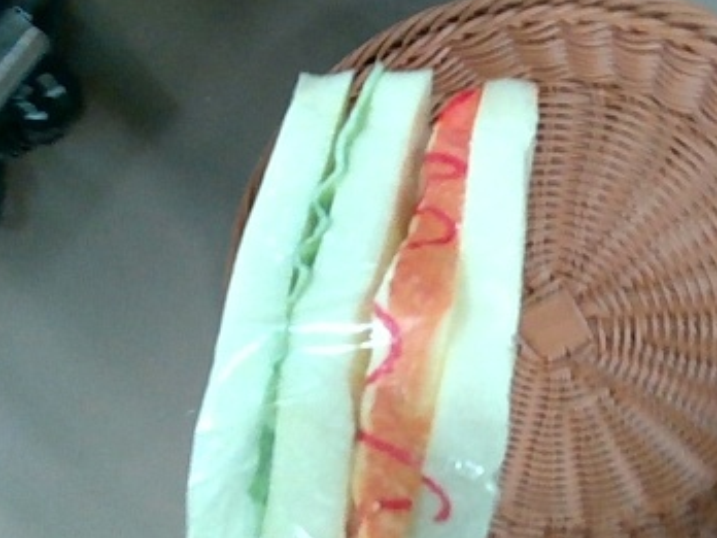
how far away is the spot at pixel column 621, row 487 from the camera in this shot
Around 37.1 cm.
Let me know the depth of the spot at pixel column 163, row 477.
Around 47.9 cm.
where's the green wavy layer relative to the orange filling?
It's to the left of the orange filling, with a pale slice between them.
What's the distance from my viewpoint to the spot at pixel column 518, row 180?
Around 12.9 cm.
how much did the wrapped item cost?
Can't tell from the photo.
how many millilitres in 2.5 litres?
2500 ml
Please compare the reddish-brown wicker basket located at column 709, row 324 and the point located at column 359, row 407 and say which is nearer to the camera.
The point located at column 359, row 407.
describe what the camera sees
A clear-wrapped sandwich, with pale bread, a green layer and an orange filling with red squiggles, is held over or resting on a round brown woven basket, with a grey surface to the left.
